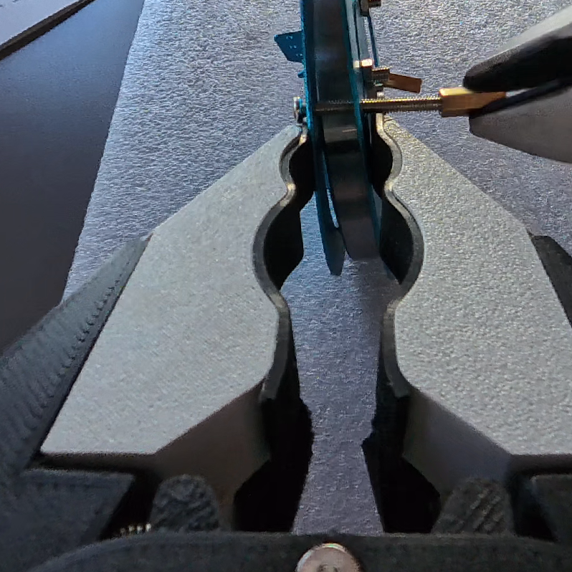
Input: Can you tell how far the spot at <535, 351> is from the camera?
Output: 0.075 metres
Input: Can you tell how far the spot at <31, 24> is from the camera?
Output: 0.286 metres
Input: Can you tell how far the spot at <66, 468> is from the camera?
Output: 0.072 metres
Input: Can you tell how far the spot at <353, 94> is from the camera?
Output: 0.119 metres
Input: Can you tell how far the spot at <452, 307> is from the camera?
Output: 0.082 metres
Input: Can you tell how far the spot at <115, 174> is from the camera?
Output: 0.236 metres
